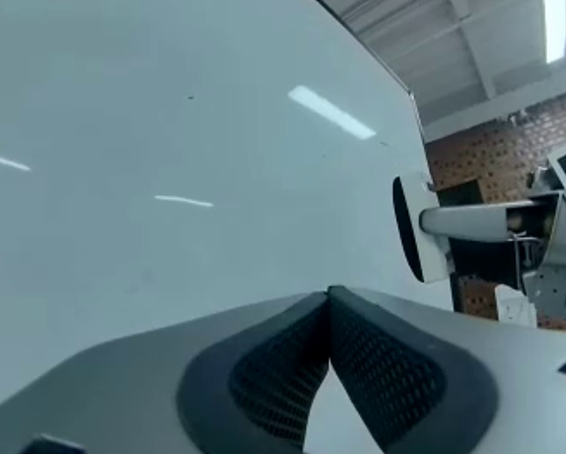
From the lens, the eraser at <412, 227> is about 226 millimetres away.
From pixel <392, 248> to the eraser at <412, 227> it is 190 millimetres.
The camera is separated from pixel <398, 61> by 1692 millimetres.
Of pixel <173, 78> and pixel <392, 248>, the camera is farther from pixel <392, 248>.
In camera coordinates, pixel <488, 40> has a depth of 1296 millimetres.
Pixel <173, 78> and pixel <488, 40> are 2382 millimetres apart.
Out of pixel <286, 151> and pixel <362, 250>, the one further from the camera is pixel <362, 250>.
